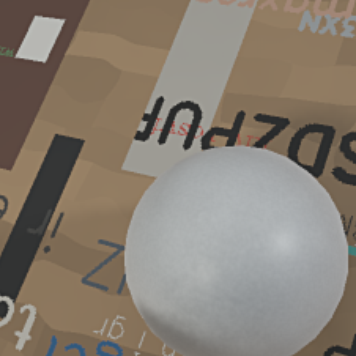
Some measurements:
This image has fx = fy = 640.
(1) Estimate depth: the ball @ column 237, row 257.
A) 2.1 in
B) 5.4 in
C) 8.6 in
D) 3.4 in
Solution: B) 5.4 in
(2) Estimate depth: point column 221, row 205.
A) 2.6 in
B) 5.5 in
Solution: B) 5.5 in
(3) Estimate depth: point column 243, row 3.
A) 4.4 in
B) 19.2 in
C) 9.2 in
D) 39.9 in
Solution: C) 9.2 in
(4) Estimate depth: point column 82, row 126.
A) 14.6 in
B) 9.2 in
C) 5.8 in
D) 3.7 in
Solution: B) 9.2 in
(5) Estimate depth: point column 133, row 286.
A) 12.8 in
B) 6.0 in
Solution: B) 6.0 in
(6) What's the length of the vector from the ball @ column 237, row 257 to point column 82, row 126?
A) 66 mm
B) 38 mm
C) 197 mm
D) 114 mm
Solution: D) 114 mm
